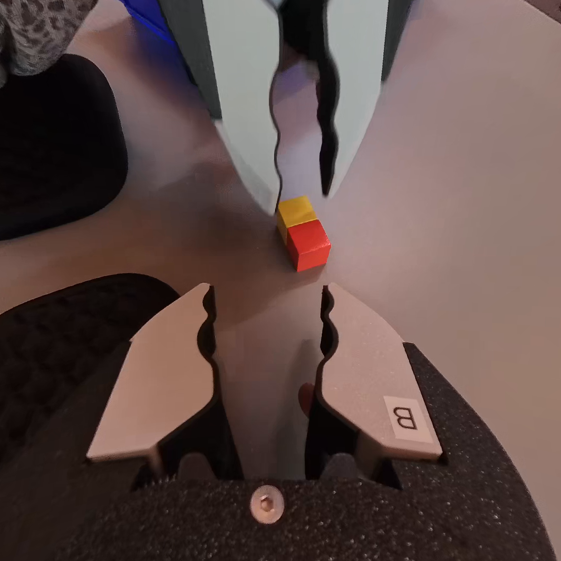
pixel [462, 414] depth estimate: 6.9cm
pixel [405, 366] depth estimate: 8.3cm
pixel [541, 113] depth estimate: 25.3cm
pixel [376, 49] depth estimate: 13.2cm
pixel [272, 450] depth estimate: 13.5cm
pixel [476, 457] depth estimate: 5.9cm
